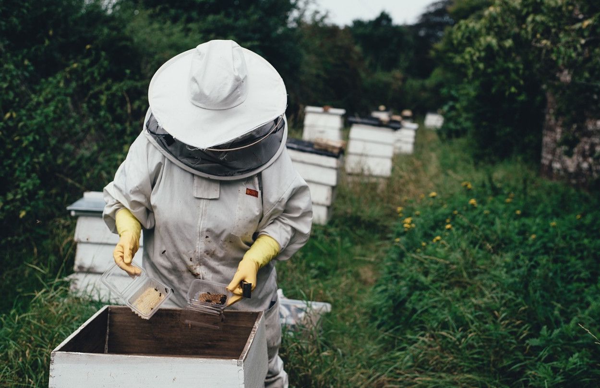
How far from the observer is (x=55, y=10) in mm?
4902

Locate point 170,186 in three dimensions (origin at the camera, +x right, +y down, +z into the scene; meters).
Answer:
(-0.54, -0.03, 2.13)

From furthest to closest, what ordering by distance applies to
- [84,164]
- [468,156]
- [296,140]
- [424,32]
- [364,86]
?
[424,32] → [364,86] → [468,156] → [296,140] → [84,164]

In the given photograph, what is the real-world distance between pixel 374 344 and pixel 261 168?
1.94 meters

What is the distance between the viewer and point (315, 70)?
11992 millimetres

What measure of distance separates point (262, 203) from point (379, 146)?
16.1 feet

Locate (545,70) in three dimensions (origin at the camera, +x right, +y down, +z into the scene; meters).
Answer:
(2.30, -1.16, 4.77)

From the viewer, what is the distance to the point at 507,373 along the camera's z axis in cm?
291

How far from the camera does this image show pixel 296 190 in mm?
2264

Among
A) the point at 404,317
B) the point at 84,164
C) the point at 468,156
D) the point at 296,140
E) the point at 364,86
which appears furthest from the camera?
the point at 364,86

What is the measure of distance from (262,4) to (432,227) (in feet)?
20.3

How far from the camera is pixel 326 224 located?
18.4 feet

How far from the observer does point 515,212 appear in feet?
15.4

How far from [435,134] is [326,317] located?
1154 cm

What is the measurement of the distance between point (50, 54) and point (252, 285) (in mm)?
3973

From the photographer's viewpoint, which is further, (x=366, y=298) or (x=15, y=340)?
(x=366, y=298)

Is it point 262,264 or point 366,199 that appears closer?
point 262,264

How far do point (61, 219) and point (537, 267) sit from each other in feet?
12.0

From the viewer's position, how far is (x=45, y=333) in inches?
111

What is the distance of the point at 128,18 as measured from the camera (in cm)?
585

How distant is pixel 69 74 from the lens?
16.2 ft

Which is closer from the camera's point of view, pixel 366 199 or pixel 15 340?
pixel 15 340

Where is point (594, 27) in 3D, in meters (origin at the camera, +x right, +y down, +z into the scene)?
(2.40, -1.36, 4.14)
